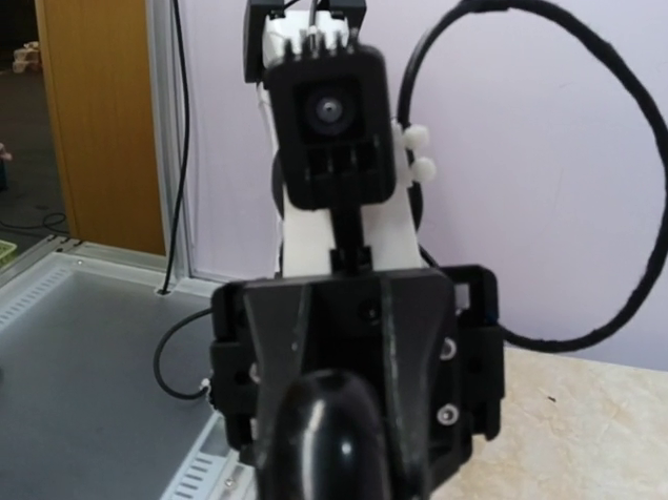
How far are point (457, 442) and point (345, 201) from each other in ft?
0.27

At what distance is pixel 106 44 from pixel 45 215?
1.82 metres

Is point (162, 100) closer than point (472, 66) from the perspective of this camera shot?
No

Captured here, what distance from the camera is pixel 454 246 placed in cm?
68.3

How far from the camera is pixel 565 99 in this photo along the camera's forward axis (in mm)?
568

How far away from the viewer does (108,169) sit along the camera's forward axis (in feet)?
3.88

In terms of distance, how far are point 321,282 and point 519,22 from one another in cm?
50.3

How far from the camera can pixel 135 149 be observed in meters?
1.13

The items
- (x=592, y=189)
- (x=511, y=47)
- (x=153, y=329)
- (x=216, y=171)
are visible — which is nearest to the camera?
(x=511, y=47)

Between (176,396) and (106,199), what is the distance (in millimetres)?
827

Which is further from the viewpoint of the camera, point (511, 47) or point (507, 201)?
point (507, 201)

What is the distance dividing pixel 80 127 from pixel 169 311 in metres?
0.69

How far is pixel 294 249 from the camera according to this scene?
193 mm

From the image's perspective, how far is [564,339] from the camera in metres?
0.70

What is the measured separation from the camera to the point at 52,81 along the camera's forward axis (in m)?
1.13

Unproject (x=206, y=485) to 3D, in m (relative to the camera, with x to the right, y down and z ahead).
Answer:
(-0.116, 0.216, 0.460)

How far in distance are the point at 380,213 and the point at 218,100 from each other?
1.759 feet

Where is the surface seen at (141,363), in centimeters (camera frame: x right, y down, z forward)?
(-22.7, 13.5, 60.5)

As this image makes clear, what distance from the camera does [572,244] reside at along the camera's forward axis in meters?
0.64

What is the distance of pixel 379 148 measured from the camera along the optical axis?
6.08 inches

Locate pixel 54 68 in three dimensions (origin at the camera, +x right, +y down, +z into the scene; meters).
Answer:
(-0.642, -0.417, 1.113)

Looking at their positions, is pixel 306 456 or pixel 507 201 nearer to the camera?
pixel 306 456

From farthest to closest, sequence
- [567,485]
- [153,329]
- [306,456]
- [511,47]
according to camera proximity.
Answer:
[153,329], [511,47], [567,485], [306,456]
